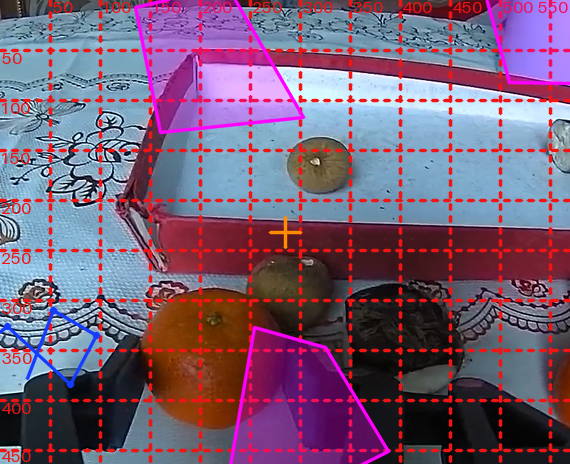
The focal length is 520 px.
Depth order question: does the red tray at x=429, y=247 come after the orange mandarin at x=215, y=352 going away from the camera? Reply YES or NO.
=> YES.
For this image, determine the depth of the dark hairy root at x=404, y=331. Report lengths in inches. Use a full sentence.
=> The estimated depth of the dark hairy root at x=404, y=331 from the camera is 6.5 inches.
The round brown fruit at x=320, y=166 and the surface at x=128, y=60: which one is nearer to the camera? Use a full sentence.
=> From the camera's viewpoint, the closer of the round brown fruit at x=320, y=166 and the surface at x=128, y=60 is the round brown fruit at x=320, y=166.
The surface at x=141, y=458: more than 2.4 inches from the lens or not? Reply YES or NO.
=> YES.
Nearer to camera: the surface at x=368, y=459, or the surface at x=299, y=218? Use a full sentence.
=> Between the surface at x=299, y=218 and the surface at x=368, y=459, the nearer to the camera turns out to be the surface at x=368, y=459.
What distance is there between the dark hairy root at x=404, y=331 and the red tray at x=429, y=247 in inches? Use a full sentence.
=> Taking depth into account, the dark hairy root at x=404, y=331 and the red tray at x=429, y=247 are 2.1 inches apart.
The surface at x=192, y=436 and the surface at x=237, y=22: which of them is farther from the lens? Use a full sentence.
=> Between the surface at x=192, y=436 and the surface at x=237, y=22, the greater distance from the camera belongs to the surface at x=237, y=22.
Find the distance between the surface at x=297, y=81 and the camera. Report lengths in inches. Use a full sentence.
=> In camera coordinates, the surface at x=297, y=81 has a depth of 13.9 inches.
